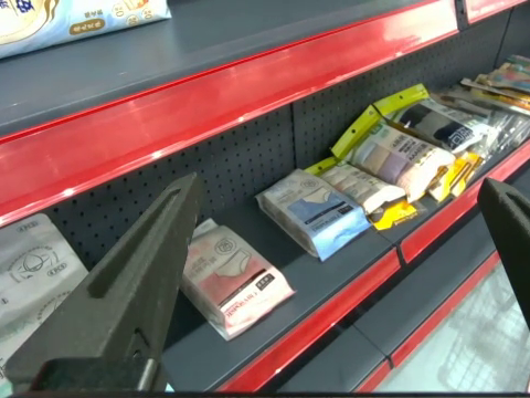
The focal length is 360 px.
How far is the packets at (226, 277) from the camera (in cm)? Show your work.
Actual size ~ 13.1 cm
Endpoints: (194, 306), (256, 251)
Apparent size = sqrt((256 - 194)**2 + (306 - 251)**2) = 83 px
Depth = focal length * actual size / apparent size = 360 * 13.1 / 83 = 56.8 cm
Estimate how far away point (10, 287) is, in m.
0.485
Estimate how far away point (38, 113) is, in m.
0.201
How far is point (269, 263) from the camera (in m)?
0.595
